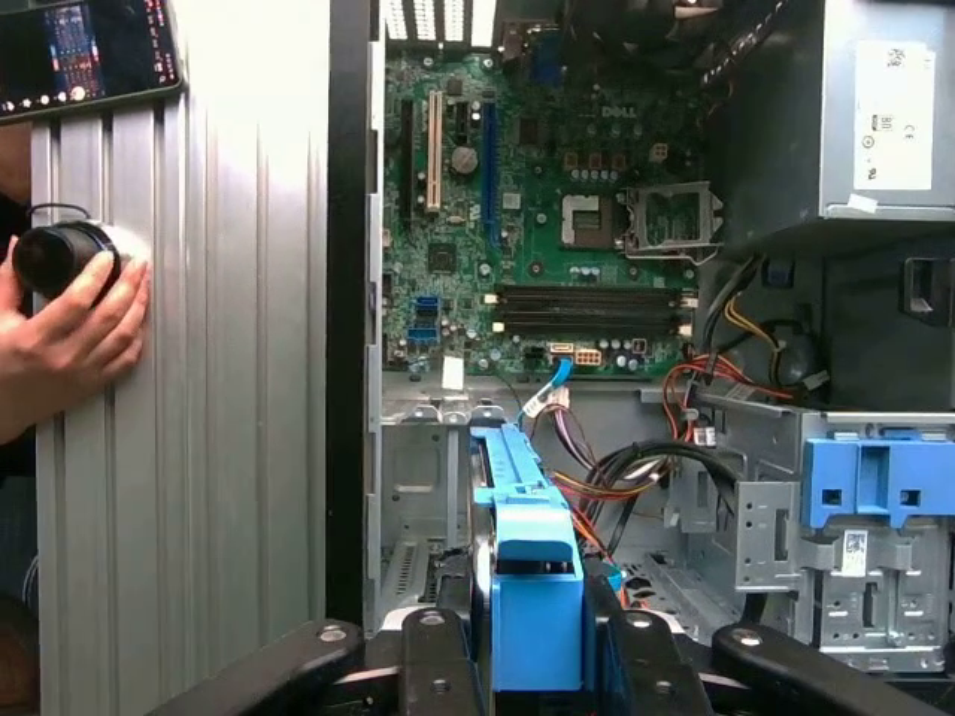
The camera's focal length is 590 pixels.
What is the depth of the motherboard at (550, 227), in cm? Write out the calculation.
Actual size ≈ 24.2 cm
Endpoints: (548, 372), (554, 38)
Size in pixels = sqrt((554 - 548)^2 + (372 - 38)^2) = 334 px
Depth = focal length * actual size / size in pixels = 590 * 24.2 / 334 = 42.7 cm
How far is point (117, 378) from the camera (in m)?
0.46
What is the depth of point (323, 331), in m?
0.46
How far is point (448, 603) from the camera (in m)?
0.13
